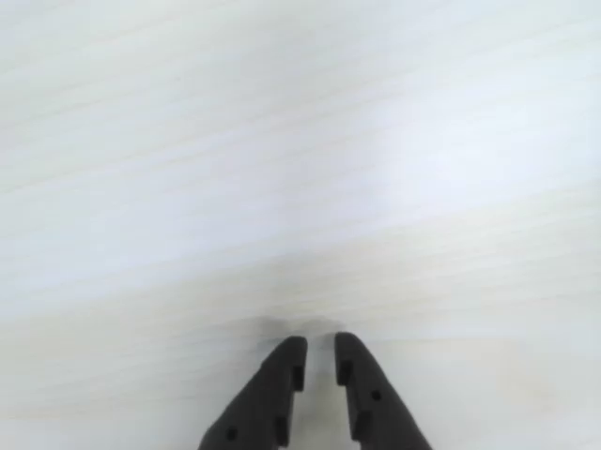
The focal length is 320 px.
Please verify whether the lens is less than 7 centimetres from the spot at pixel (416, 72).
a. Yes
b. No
b
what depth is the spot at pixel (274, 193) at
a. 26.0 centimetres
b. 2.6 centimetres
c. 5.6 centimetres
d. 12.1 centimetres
d
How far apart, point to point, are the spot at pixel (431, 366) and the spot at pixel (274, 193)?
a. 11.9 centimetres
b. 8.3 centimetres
b
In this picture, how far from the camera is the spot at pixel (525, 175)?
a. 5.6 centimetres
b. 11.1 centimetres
b
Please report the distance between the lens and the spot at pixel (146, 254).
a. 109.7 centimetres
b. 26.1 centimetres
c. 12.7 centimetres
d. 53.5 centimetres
c
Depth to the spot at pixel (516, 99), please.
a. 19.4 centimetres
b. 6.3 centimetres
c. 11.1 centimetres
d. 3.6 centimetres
c
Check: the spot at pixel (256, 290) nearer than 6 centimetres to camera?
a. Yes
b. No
b
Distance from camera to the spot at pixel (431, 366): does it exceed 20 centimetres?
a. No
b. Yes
a
